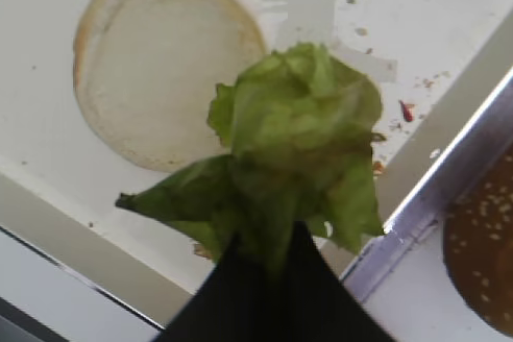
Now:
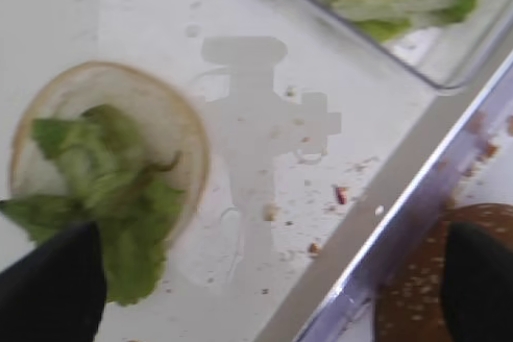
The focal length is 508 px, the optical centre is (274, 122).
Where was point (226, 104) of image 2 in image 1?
[288, 12]
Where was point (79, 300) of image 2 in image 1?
on the gripper
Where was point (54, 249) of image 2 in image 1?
on the gripper
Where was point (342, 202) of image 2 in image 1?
[409, 120]
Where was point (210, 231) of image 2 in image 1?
hidden
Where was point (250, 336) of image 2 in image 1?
hidden
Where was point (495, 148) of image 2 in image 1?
out of view
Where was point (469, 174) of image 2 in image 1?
out of view
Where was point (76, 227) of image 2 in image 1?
on the gripper
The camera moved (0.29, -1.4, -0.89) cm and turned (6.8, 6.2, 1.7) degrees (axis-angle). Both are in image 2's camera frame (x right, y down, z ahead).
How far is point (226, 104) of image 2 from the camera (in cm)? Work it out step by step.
Same point in image 1: (288, 12)
Lens distortion: small
With the camera's turn undone = (288, 12) rotated by (-6.8, -6.2, -1.7) degrees = (231, 74)
Disparity in y = 74 - 104 = -30 px
Pixels from centre = 74 - 122 = -48 px
Depth = (focal length * move down - pixels from centre * move ahead) / disparity = (508 * (-1.4) - (-48) * (-0.89)) / (-30) = (-711.2 - 42.72) / (-30) = -753.92 / (-30) = 25.1 cm
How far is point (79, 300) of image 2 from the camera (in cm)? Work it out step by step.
Same point in image 1: it moves with the camera, so can't triangulate
Depth: about 10.6 cm
